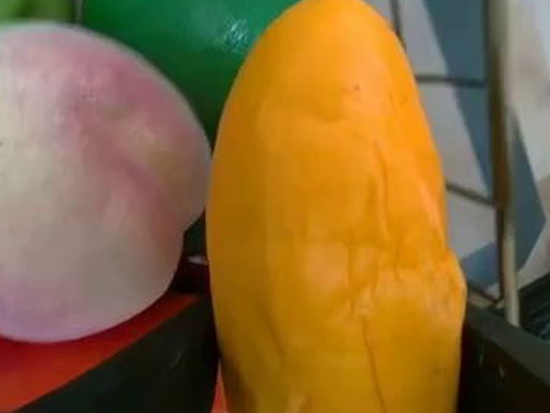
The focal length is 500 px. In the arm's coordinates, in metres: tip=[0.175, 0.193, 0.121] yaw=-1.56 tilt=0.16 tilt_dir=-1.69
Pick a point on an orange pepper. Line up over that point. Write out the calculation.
Orange pepper: at (334, 261)
Where the gripper would land: (325, 317)
Error right in the picture ~ -0.005 m
Error up in the picture ~ 0.025 m
Picture right, in the arm's axes = (cos(yaw), sin(yaw)) = (cos(-1.56), sin(-1.56)) = (0.011, -1.000)
Picture up, in the arm's axes = (-sin(yaw), cos(yaw)) = (1.000, 0.011)
Move = error right * picture right + error up * picture up = -0.005 * (0.011, -1.000) + 0.025 * (1.000, 0.011) = (0.025, 0.005) m
Goal = tip + move = (0.175, 0.193) + (0.025, 0.005) = (0.200, 0.198) m
Length of the move = sqrt(0.025**2 + 0.005**2) = 0.025 m
Already lined up (within 0.02 m)? 0.025 >= 0.02, so no
